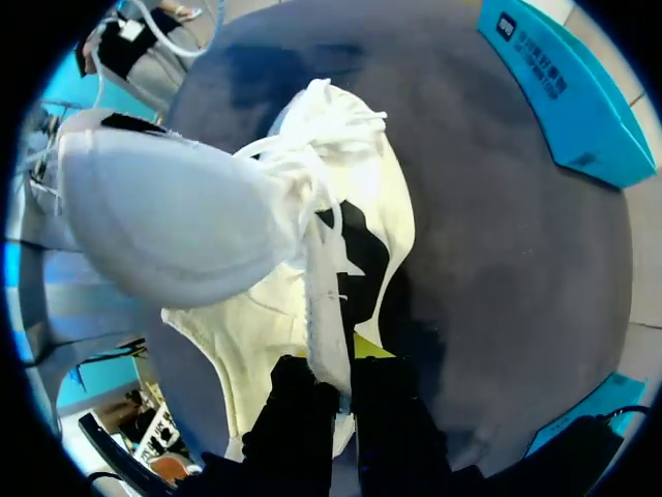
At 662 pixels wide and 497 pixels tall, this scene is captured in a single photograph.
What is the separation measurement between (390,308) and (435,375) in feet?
0.293

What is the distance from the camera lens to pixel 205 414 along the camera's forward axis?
0.211m

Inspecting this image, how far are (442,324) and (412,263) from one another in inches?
2.62

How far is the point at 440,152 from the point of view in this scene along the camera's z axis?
19.3 cm

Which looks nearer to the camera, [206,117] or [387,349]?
[387,349]

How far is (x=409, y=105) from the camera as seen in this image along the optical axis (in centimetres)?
20.0

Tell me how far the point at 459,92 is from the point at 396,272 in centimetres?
24.6

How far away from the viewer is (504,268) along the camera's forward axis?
7.07 inches

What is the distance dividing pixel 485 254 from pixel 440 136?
13.3 centimetres

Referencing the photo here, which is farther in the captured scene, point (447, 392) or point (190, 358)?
point (190, 358)

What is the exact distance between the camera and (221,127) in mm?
229

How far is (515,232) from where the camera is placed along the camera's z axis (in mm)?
179

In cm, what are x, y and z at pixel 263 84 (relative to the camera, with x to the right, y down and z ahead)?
(-11.9, -24.7, 22.7)

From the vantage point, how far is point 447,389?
18.0cm

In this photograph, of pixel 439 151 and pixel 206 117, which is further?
pixel 206 117

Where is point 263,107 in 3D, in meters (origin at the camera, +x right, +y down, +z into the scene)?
(-0.107, -0.193, 0.223)

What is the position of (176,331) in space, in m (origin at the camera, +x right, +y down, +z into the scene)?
(-0.234, 0.107, 0.221)

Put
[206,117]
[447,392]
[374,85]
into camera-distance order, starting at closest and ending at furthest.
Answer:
[447,392] → [374,85] → [206,117]

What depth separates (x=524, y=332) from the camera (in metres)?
0.171

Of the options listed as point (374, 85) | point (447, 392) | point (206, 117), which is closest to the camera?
point (447, 392)

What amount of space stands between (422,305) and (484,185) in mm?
141

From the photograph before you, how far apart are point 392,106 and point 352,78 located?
0.072 m

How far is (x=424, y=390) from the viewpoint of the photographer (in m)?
0.183
